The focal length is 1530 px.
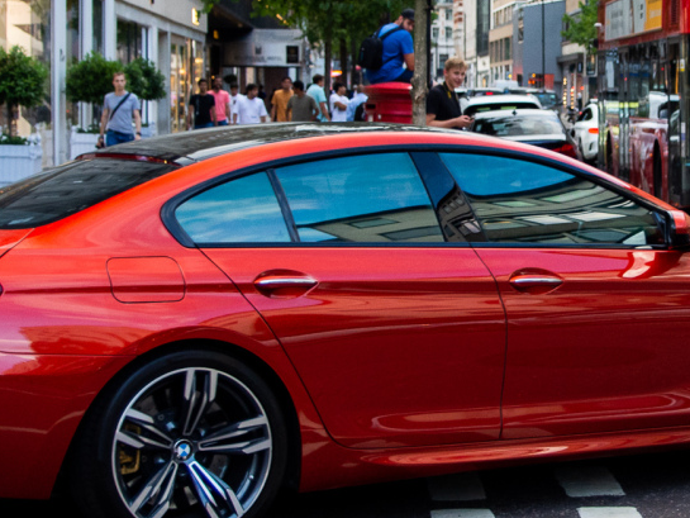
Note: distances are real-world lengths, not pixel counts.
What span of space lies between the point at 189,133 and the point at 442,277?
1.37 m

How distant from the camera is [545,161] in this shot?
5809 millimetres

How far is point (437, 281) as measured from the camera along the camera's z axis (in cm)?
533

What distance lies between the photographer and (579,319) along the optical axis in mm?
5501

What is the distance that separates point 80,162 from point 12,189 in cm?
29

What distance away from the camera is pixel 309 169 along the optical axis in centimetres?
539

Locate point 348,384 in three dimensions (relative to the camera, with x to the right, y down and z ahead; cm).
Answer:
(1, 42, 519)

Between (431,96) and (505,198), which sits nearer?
(505,198)

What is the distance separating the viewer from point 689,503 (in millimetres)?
5693

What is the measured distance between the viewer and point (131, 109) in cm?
2117

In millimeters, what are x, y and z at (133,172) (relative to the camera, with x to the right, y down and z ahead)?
(-739, -303, 5366)

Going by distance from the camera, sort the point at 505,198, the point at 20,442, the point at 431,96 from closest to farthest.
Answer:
1. the point at 20,442
2. the point at 505,198
3. the point at 431,96

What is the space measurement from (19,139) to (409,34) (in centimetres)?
701

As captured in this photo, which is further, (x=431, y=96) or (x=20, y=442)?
(x=431, y=96)

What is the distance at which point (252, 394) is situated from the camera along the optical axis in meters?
5.06

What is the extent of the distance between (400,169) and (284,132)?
1.59 feet

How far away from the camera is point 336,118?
34603mm

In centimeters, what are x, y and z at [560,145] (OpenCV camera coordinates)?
(293, -155, 2066)

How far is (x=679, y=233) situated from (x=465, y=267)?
0.90m

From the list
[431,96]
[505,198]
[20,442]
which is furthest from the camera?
[431,96]

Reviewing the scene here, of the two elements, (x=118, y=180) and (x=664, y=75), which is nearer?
(x=118, y=180)

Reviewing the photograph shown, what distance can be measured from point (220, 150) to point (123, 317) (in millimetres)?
823

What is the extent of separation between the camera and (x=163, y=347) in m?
4.95
